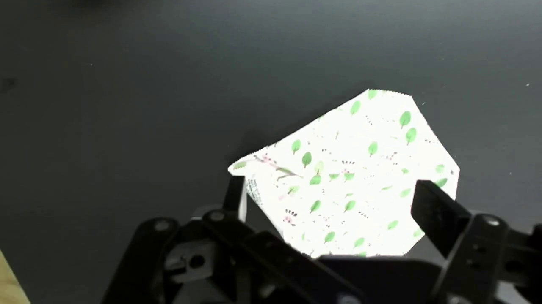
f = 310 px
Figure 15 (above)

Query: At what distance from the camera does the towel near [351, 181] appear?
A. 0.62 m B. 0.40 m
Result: B. 0.40 m
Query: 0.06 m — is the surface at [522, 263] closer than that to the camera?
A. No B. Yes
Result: A. No
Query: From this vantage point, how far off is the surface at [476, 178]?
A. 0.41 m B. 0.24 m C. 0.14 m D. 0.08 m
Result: A. 0.41 m
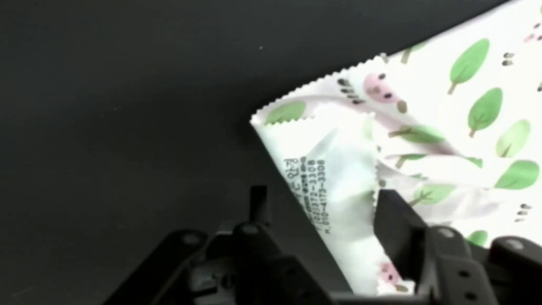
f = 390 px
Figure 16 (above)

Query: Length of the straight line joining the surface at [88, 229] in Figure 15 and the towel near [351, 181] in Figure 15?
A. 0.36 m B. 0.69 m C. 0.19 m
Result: A. 0.36 m
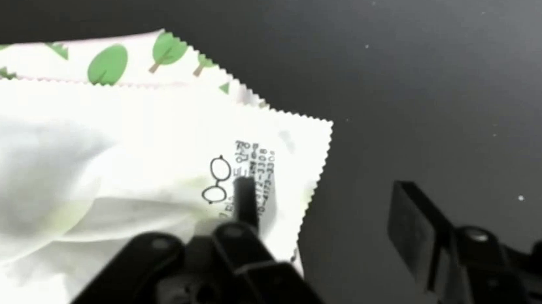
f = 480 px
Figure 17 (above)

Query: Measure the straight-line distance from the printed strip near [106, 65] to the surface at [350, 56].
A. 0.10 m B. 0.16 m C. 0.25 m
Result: A. 0.10 m
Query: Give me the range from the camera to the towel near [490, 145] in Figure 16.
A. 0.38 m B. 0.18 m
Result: B. 0.18 m
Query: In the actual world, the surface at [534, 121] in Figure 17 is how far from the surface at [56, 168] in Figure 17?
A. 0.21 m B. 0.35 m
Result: A. 0.21 m
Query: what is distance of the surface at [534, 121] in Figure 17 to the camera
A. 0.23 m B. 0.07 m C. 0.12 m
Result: A. 0.23 m
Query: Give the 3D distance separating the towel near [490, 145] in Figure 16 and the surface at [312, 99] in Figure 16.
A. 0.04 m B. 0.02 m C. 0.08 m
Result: C. 0.08 m
